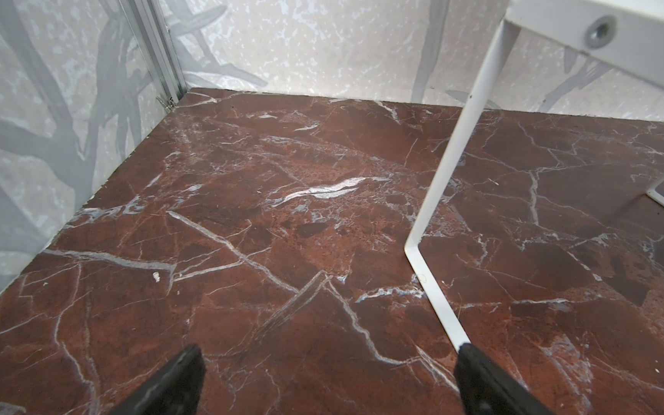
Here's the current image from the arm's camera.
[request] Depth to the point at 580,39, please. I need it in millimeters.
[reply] Depth: 84 millimeters.
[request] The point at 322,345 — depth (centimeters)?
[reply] About 16.6 centimeters.
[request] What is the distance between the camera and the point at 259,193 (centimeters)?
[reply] The camera is 25.3 centimeters from the point at 259,193.
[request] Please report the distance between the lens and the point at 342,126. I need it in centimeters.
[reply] 33.7 centimeters or so.
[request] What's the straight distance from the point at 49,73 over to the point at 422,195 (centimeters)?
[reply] It comes to 39.0 centimeters.
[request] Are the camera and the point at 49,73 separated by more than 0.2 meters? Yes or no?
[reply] Yes.
